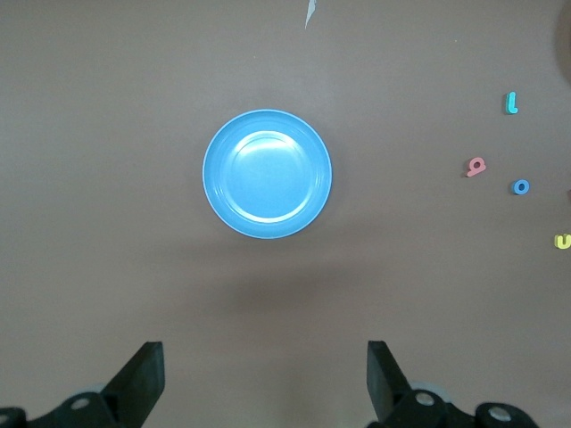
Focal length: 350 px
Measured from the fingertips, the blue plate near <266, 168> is 402 millimeters away.
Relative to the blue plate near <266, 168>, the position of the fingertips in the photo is lower.
